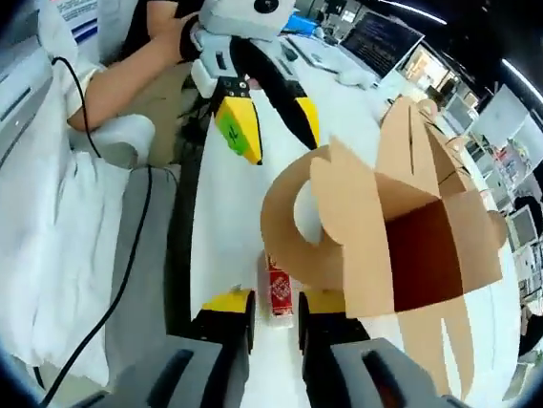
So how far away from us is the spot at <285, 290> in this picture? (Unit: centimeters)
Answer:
13.6 cm.
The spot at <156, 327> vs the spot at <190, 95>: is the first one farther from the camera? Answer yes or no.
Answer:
No.
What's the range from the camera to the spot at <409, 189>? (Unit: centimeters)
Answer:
13.6 cm.
